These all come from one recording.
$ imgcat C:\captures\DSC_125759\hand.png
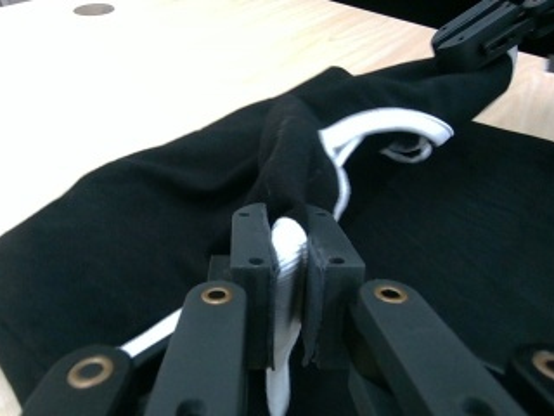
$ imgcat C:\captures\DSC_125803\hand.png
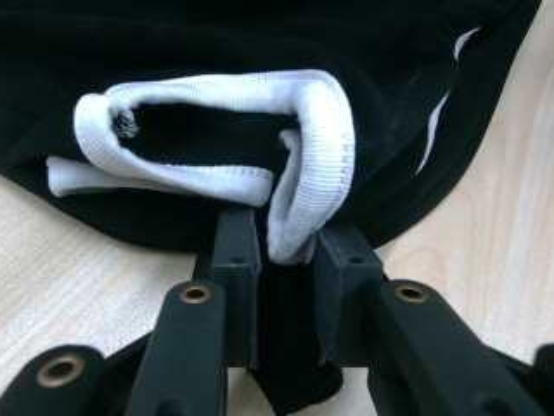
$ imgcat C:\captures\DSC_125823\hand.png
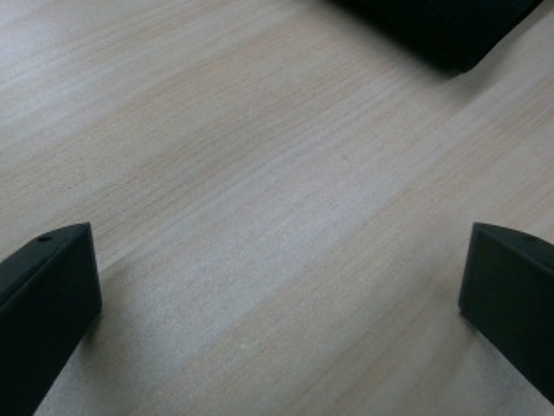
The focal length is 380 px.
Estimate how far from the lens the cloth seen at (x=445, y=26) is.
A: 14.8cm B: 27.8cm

A

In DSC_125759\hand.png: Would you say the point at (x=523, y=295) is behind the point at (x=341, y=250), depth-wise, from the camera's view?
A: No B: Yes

B

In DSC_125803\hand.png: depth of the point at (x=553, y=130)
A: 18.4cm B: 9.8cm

A

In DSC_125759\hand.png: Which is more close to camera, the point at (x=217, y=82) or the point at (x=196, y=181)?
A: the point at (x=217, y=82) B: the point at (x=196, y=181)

B

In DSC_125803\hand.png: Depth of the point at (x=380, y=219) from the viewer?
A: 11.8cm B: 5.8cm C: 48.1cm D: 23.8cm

A

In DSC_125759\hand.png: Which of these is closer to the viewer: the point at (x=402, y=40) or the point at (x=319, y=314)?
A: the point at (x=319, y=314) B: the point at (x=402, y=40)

A

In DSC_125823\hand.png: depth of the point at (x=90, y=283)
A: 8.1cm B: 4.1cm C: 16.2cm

A

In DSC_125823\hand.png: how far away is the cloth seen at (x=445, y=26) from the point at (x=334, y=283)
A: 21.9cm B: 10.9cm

B

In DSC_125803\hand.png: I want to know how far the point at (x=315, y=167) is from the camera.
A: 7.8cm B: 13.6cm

A

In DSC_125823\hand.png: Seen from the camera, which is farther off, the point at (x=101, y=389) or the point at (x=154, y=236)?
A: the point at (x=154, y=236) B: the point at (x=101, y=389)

A

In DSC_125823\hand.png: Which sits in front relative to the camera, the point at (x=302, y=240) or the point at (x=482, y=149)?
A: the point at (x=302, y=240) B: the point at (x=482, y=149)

A

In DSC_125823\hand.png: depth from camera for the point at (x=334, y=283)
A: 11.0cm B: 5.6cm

A

